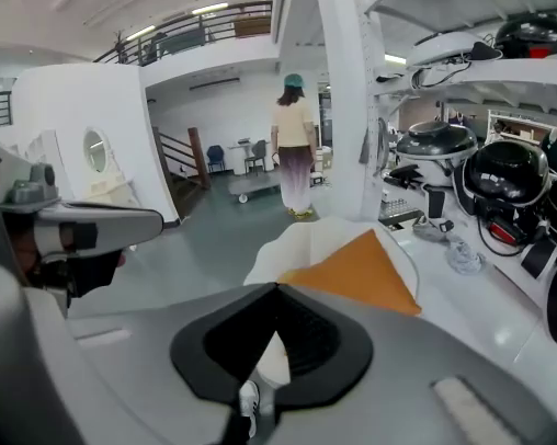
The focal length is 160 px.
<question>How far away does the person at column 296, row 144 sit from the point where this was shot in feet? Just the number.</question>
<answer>4.5</answer>
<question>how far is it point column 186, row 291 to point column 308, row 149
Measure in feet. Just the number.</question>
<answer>5.2</answer>
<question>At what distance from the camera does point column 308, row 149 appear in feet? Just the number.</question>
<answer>4.6</answer>
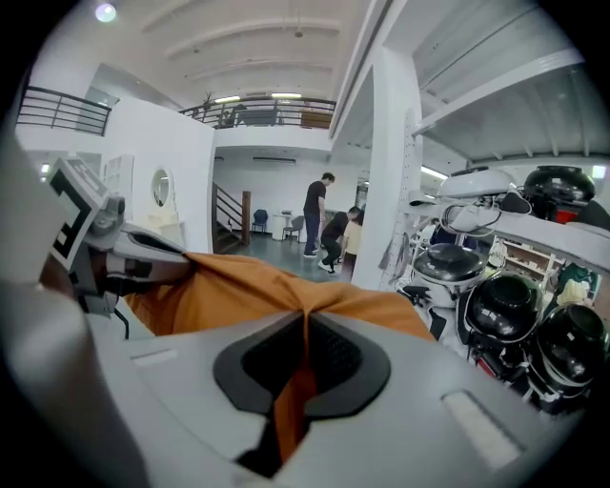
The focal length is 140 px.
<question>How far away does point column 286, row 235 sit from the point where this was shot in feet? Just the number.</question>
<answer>13.7</answer>
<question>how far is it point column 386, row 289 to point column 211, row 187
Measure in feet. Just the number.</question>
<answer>7.2</answer>
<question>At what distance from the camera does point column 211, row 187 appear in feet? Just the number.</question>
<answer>5.4</answer>
